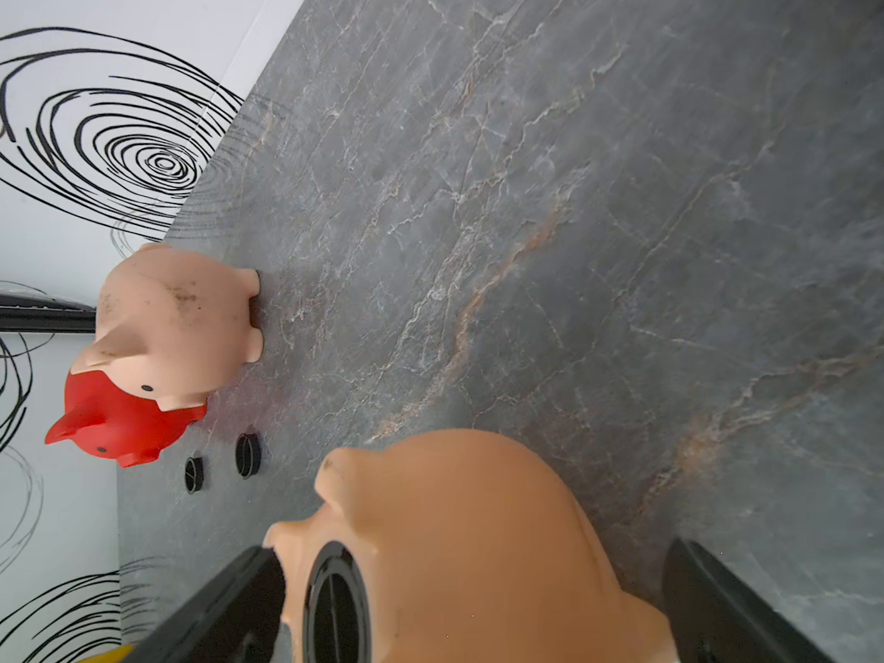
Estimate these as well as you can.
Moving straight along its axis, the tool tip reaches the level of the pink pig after 20.1 centimetres.
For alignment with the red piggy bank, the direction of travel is left.
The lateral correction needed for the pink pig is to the left.
